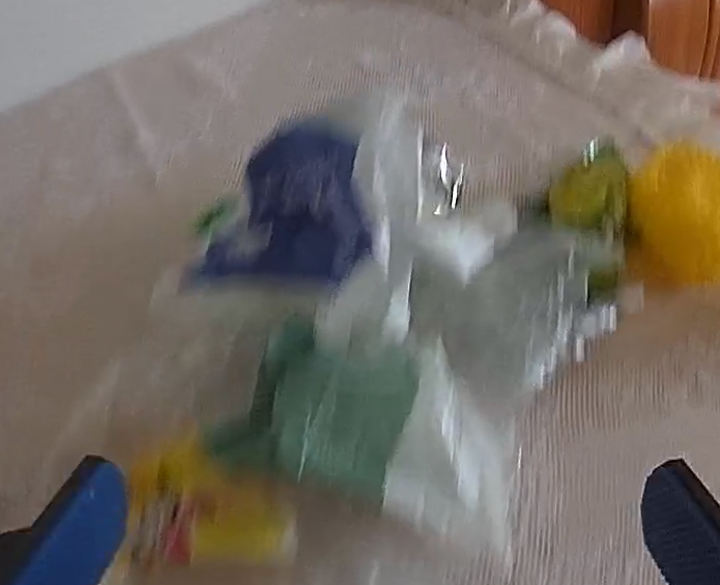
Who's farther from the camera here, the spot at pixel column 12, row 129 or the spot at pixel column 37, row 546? spot at pixel column 12, row 129
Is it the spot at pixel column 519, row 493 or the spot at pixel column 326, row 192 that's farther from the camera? spot at pixel column 519, row 493
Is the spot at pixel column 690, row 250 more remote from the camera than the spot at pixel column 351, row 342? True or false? True.
